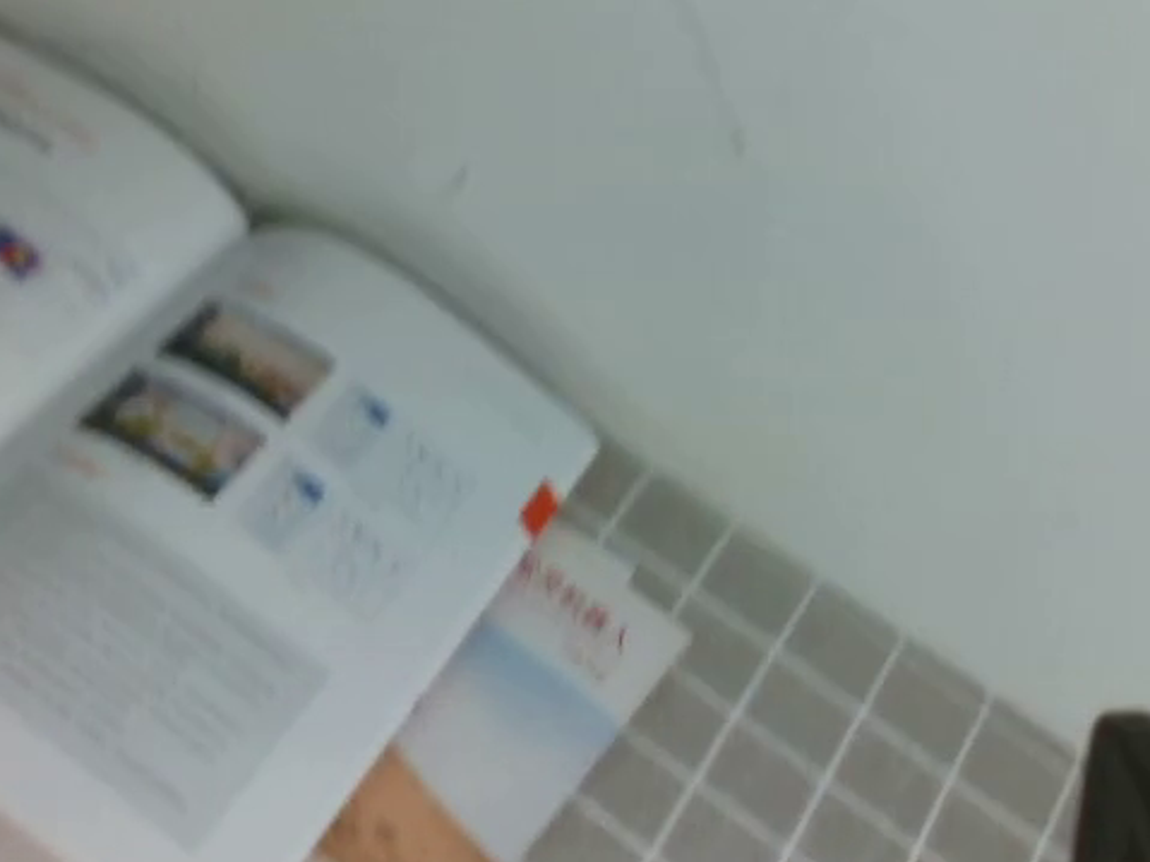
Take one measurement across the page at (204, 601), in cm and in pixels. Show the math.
Real size ≈ 27.6 cm
Edges: (23, 828), (438, 308)
Size in the image = √((438 − 23)² + (828 − 308)²) = 665 px
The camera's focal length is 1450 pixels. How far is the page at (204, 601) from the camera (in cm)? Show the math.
Depth = focal length × real size / size in the image = 1450 × 27.6 / 665 = 60.2 cm
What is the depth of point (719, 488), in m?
0.683
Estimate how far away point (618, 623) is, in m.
0.630
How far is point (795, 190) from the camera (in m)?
0.533
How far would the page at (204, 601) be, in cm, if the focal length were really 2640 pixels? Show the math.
Depth = focal length × real size / size in the image = 2640 × 27.6 / 665 = 109.6 cm
